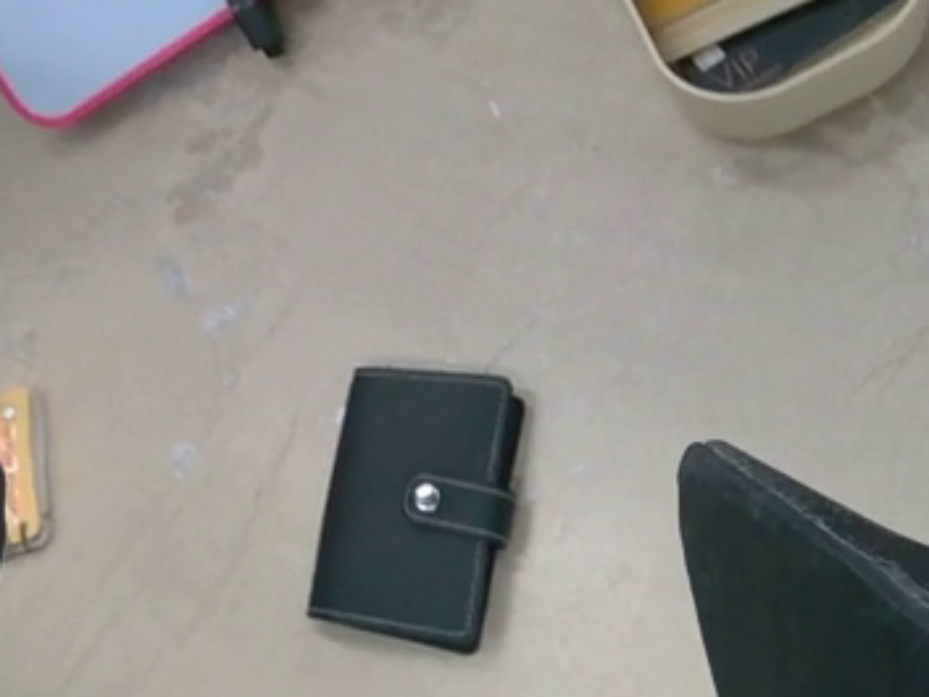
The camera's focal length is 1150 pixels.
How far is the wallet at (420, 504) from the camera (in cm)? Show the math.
Physical span ~ 10.5 cm
Opposite edges: (394, 636), (446, 375)
Span in pixels = sqrt((446 - 394)**2 + (636 - 375)**2) = 266 px
Depth = focal length * physical span / span in pixels = 1150 * 10.5 / 266 = 45.4 cm
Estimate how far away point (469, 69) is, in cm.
52.1
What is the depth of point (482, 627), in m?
0.44
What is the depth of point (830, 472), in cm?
40.3
